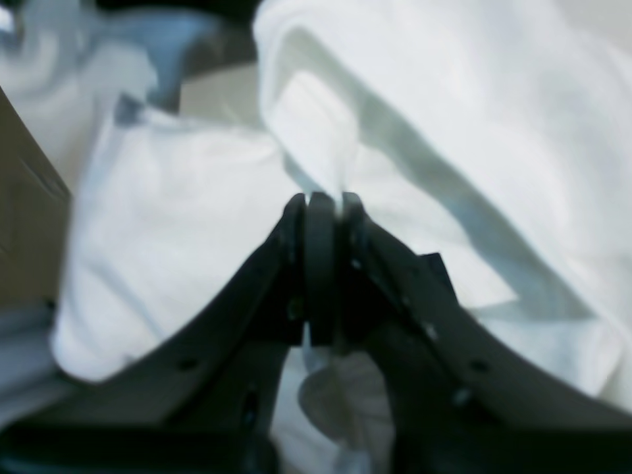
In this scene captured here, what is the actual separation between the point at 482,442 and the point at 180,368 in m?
0.046

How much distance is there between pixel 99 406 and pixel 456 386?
0.051m

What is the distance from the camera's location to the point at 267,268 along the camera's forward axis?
8.6 cm

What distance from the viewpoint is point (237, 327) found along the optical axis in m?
0.069

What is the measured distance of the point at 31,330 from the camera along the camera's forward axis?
189 millimetres

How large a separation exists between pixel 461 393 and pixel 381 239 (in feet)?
0.155

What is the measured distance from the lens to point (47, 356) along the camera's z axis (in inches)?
7.36

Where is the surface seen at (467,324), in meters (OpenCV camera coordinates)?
(0.029, 0.017, 0.066)

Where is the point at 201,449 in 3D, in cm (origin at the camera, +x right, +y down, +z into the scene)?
(-1.2, 2.2, 3.9)

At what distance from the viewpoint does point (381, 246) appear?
0.090 m

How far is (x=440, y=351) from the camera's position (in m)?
0.059

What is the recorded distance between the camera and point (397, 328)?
75 millimetres

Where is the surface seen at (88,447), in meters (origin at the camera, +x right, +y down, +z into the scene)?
(-0.023, 0.022, 0.040)

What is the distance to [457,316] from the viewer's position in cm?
6.8

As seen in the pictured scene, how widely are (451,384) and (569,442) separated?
0.062ft

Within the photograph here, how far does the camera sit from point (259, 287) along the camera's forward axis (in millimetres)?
80
